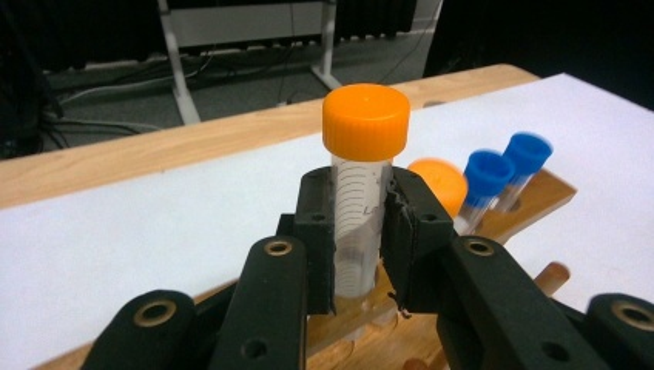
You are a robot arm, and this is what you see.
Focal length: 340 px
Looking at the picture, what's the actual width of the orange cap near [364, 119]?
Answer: Approximately 1.8 cm.
